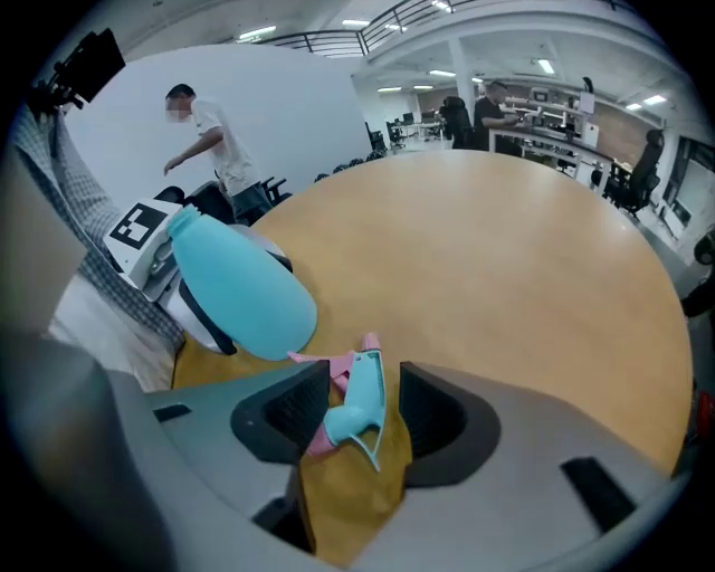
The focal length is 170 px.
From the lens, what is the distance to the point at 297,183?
6.746 feet

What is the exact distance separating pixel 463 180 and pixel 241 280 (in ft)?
1.387

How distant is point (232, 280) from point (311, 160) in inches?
103.77

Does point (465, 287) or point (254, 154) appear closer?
point (465, 287)

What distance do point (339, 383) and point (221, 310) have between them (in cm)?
9.5

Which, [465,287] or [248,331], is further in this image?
[465,287]

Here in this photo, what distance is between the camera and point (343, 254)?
9.08 inches

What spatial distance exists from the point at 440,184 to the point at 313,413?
1.327 ft

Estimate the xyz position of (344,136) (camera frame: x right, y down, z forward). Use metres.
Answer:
(-0.260, -2.213, 2.105)

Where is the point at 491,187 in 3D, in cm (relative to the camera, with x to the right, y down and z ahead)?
(25.8, -18.8, 26.1)

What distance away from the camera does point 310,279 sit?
211 millimetres

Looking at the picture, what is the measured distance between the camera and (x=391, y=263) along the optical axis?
195 mm

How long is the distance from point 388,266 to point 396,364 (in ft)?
0.359

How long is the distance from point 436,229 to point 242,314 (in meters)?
0.236

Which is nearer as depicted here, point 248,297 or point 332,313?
point 248,297

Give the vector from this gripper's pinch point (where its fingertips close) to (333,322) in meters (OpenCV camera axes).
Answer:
(-0.020, -0.013, 0.053)

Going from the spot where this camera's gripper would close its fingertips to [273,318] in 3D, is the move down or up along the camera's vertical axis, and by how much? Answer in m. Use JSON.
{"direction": "up", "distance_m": 0.026}

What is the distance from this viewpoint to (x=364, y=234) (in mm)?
250

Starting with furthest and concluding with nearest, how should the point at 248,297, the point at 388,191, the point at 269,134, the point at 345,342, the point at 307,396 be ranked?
the point at 269,134
the point at 388,191
the point at 345,342
the point at 248,297
the point at 307,396

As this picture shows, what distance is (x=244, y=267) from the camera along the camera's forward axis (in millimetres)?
96

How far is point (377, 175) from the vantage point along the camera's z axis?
0.435 m

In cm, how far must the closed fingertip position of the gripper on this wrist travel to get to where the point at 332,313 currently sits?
6.8

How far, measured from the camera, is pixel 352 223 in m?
0.280

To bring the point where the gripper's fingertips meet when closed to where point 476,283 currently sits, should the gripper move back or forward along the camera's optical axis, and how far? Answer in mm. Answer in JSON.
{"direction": "forward", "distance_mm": 39}

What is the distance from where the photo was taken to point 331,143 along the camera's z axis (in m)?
2.049

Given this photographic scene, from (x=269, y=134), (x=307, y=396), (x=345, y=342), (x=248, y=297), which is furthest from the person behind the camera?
(x=269, y=134)

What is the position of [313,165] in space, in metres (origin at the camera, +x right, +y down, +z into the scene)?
(-0.685, -1.640, 2.070)
